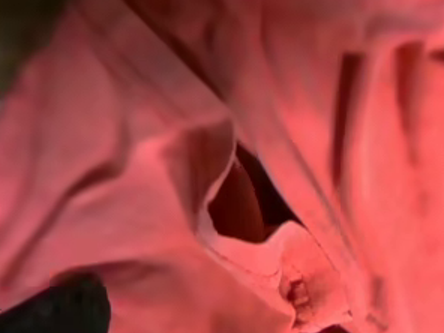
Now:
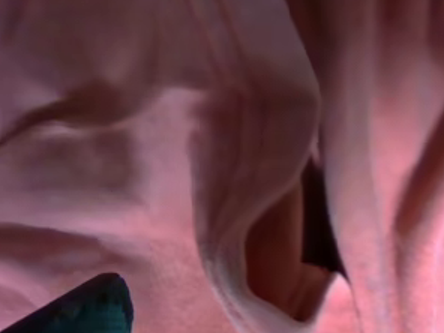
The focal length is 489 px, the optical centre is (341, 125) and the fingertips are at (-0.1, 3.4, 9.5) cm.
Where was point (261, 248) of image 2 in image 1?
[225, 215]
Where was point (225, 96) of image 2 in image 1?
[177, 137]
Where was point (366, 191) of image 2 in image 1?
[299, 166]
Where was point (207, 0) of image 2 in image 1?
[141, 83]
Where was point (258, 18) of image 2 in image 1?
[176, 82]
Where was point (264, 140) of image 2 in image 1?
[207, 153]
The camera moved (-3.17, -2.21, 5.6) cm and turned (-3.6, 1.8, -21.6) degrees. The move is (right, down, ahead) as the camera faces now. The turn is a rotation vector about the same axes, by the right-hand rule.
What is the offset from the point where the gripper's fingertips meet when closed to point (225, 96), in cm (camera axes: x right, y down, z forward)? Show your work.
In image 1: (177, 137)
Lens distortion: small
With the camera's turn undone = (177, 137) rotated by (3.6, -1.8, 21.6) degrees = (172, 42)
Shift in y = 42 - 96 = -54 px
Pixels from centre = 42 - 125 = -83 px
Depth = (focal length * move down - pixels from centre * move ahead) / shift = (489 * (-2.21) - (-83) * 5.6) / (-54) = (-1080.69 - (-464.8)) / (-54) = -615.89 / (-54) = 11.4 cm
Right of the camera = (x - centre x) * depth / focal length = (225 - 341) * 11.4 / 489 = -2.7 cm
Down from the camera = (y - centre y) * depth / focal length = (96 - 125) * 11.4 / 489 = -0.7 cm
From the fingertips = (right, down, depth) - fingertips = (-2.7, -0.7, 11.4) - (-0.1, 3.4, 9.5) = (-2.6, -4.1, 1.9) cm
Would the fingertips close on that exact spot? no
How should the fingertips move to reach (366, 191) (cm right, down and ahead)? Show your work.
In image 1: (299, 166)
Lens distortion: small
With the camera's turn undone = (299, 166) rotated by (3.6, -1.8, 21.6) degrees = (277, 115)
Shift in x = 277 - 366 = -89 px
Pixels from centre = 277 - 341 = -64 px
Depth = (focal length * move right - pixels from centre * move ahead) / shift = (489 * (-3.17) - (-64) * 5.6) / (-89) = (-1550.13 - (-358.4)) / (-89) = -1191.73 / (-89) = 13.4 cm
Right of the camera = (x - centre x) * depth / focal length = (366 - 341) * 13.4 / 489 = 0.7 cm
Down from the camera = (y - centre y) * depth / focal length = (191 - 125) * 13.4 / 489 = 1.8 cm
From the fingertips = (right, down, depth) - fingertips = (0.7, 1.8, 13.4) - (-0.1, 3.4, 9.5) = (0.8, -1.6, 3.9) cm
Would the fingertips close on that exact spot? no
